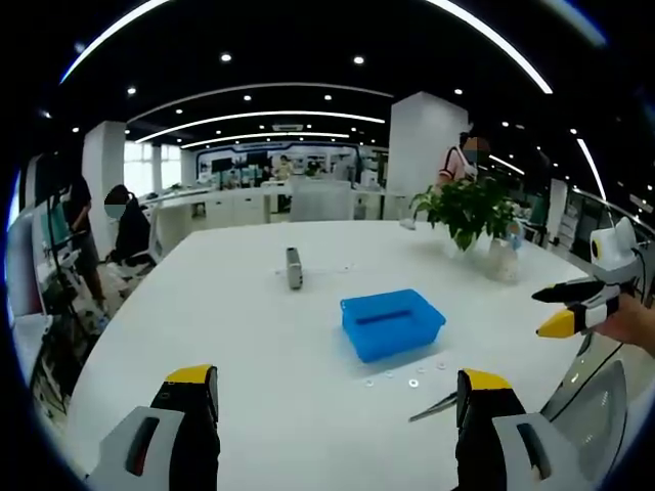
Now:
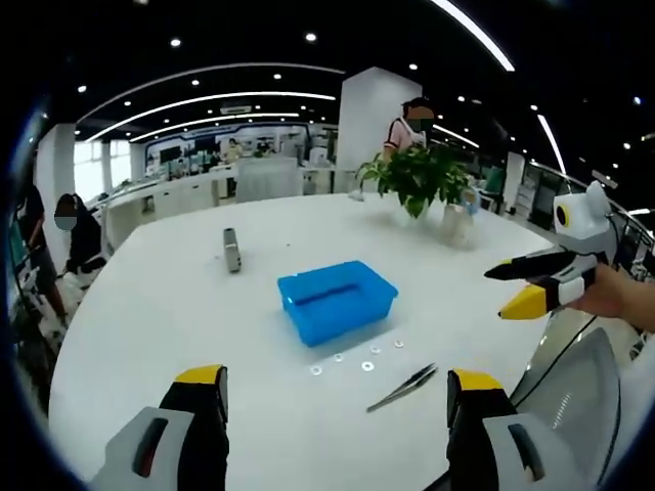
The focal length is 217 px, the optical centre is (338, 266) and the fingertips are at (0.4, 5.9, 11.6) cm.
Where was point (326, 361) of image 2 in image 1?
[378, 376]
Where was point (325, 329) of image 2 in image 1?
[380, 349]
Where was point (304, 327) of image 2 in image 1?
[360, 345]
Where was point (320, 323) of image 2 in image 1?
[376, 343]
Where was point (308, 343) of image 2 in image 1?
[363, 359]
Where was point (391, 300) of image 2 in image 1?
[439, 327]
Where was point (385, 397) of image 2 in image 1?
[426, 410]
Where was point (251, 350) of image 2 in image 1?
[309, 361]
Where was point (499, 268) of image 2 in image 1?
[543, 292]
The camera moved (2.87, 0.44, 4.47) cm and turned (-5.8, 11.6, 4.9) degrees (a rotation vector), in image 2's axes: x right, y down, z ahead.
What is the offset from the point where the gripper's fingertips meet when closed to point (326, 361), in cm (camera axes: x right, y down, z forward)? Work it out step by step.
Match in image 1: (378, 376)
Lens distortion: too large to triangulate
Estimated depth ≈ 28.1 cm
Right of the camera ≈ -1.6 cm
Down from the camera ≈ 13.2 cm
Offset = (right, down, depth) − fingertips = (-1.6, 13.2, 28.1) − (0.4, 5.9, 11.6) = (-2.0, 7.3, 16.5) cm
Between the fingers? no
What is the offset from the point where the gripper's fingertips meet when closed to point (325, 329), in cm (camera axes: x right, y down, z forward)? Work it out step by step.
Match in image 1: (380, 349)
Lens distortion: too large to triangulate
Estimated depth ≈ 29.5 cm
Right of the camera ≈ -1.8 cm
Down from the camera ≈ 8.9 cm
Offset = (right, down, depth) − fingertips = (-1.8, 8.9, 29.5) − (0.4, 5.9, 11.6) = (-2.2, 3.0, 17.9) cm
Between the fingers? no
